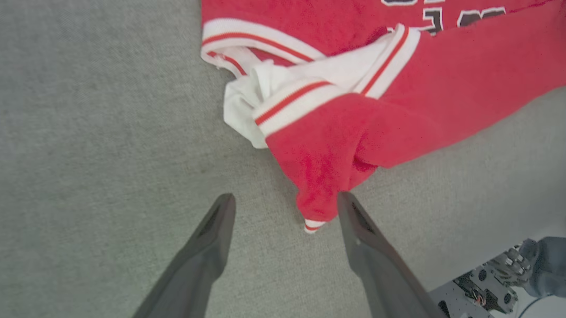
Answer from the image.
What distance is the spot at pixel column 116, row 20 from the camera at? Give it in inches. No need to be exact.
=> 6 inches
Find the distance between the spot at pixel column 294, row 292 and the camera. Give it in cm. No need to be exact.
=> 20 centimeters
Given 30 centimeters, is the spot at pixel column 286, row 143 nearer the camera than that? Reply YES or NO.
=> YES
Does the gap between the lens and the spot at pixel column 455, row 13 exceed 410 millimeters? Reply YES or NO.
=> NO
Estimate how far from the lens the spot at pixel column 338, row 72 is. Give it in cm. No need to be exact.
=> 17 centimeters
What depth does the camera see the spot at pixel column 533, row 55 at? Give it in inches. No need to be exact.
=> 9 inches
